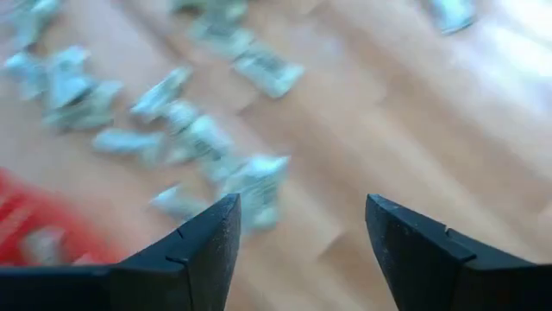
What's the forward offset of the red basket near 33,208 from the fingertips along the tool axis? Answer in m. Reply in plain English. For the fingertips to be even with the red basket near 33,208, the arm must advance 0.106 m.
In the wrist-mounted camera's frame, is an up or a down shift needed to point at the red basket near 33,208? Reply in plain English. Per the wrist feed, pointing the jaws at the red basket near 33,208 needs a move down.
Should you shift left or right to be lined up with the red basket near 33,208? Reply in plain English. Relative to the end effector, the red basket near 33,208 falls on the left.
